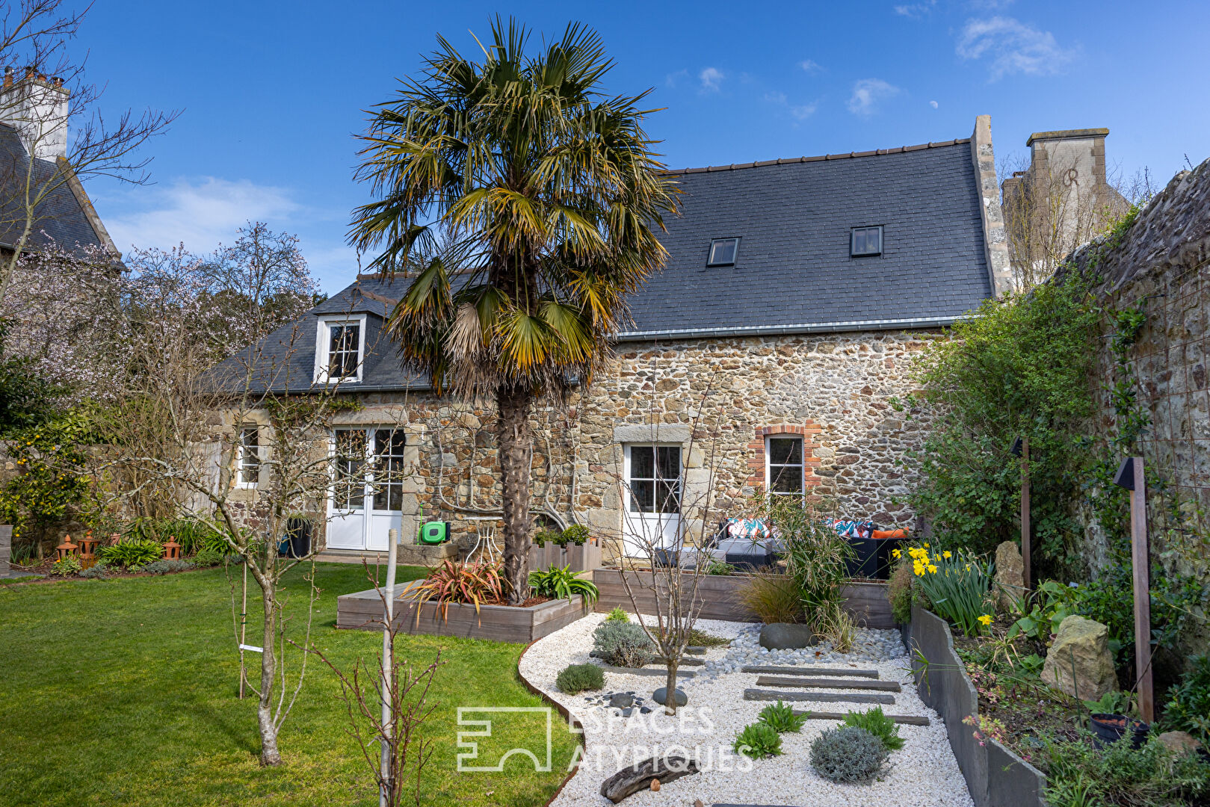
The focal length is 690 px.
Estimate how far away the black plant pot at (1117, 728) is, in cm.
290.8
